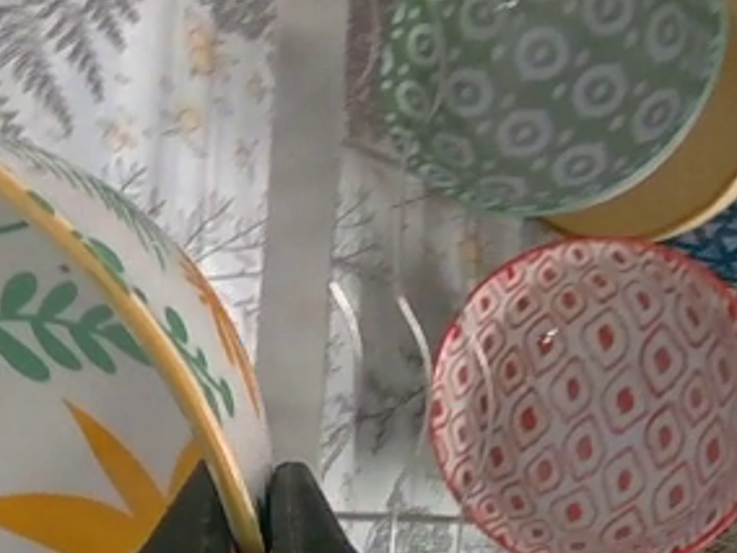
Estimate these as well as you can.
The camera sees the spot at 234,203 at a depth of 366 mm.
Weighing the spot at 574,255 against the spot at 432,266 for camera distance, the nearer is the spot at 574,255.
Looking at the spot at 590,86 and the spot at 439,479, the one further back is the spot at 439,479.
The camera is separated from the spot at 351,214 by 413 mm.
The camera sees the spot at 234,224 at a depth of 365 mm.
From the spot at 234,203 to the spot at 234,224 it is 8 mm.
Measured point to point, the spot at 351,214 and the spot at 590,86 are 106 mm apart.
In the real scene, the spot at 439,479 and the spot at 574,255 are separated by 130 mm, point to point.
